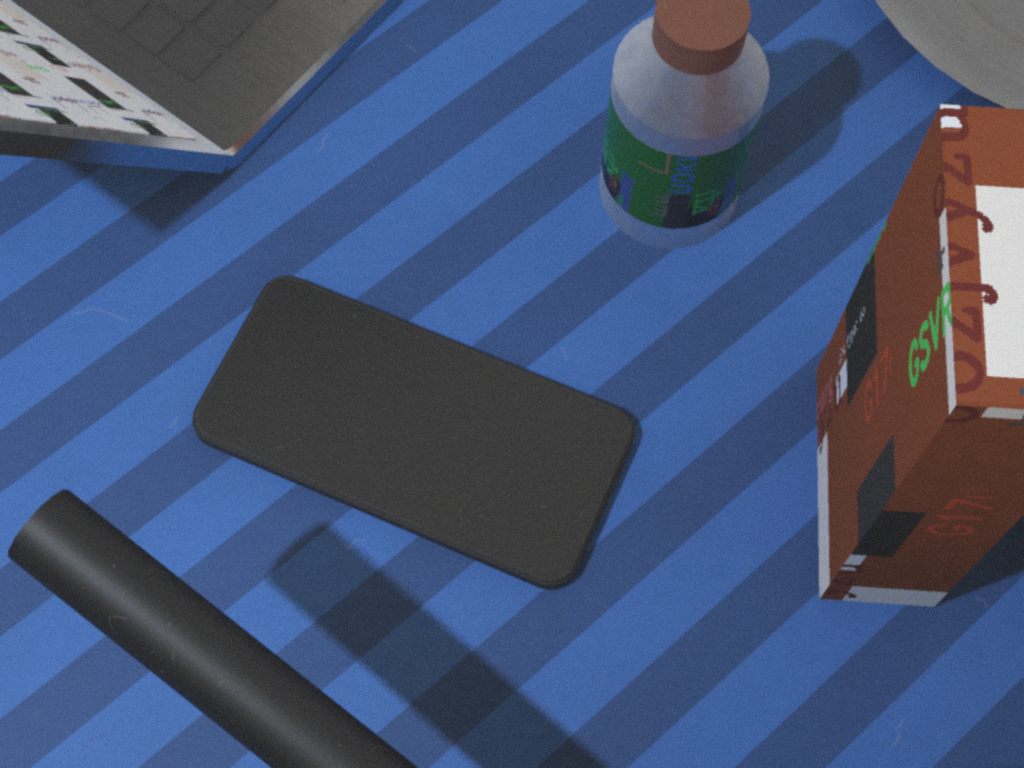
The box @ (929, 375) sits 15.3 inches from the camera.
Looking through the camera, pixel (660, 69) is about 19.4 inches away.
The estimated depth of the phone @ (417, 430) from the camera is 20.9 inches.
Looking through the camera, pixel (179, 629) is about 14.6 inches away.
